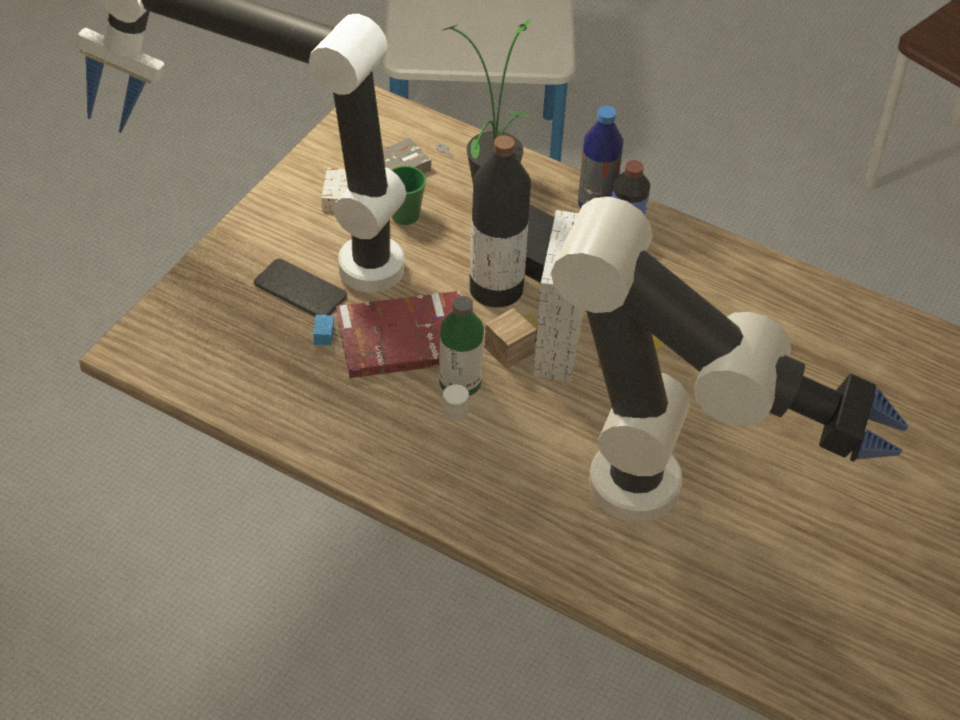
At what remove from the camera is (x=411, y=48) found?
3955 millimetres

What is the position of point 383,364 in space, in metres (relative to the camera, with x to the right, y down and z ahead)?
(-0.148, 0.007, 2.643)

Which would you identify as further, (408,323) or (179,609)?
(179,609)

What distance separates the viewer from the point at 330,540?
11.793 feet

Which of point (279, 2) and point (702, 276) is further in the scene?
point (279, 2)

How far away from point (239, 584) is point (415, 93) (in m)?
1.598

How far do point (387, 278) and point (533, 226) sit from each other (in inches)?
10.25

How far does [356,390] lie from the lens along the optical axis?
8.639 feet

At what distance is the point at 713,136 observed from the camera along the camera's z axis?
448.4 cm

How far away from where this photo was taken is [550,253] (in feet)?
8.359

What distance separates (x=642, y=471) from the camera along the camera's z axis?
240.5 cm

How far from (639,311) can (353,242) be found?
2.241ft

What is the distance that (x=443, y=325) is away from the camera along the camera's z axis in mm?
2552

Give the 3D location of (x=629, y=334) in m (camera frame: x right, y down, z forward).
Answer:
(0.196, -0.033, 2.256)

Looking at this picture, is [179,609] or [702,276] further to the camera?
[179,609]

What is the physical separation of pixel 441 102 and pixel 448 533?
227.8 centimetres

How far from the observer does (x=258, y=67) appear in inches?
181.62
